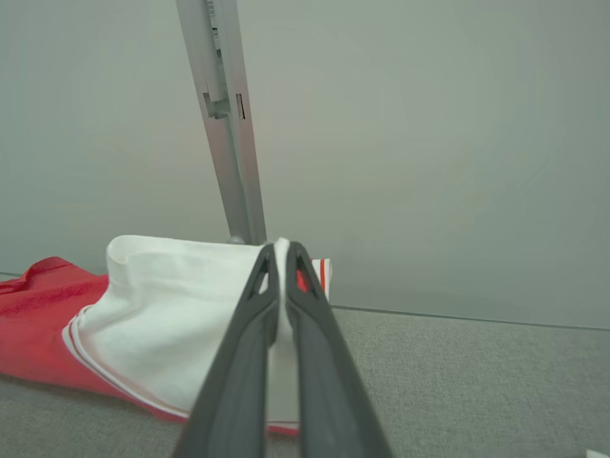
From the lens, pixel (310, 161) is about 465 mm away.
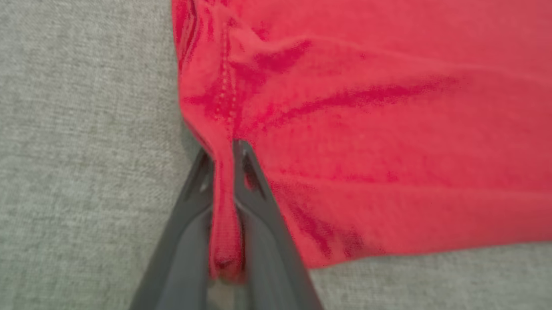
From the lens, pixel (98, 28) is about 96 mm away.
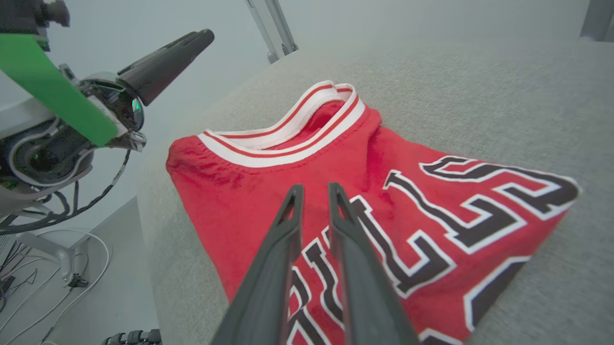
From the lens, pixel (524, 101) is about 188 mm away.
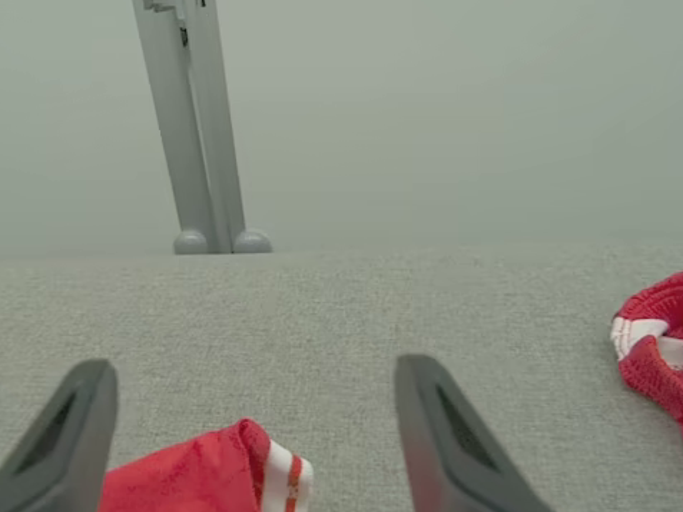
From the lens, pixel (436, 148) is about 691 mm away.
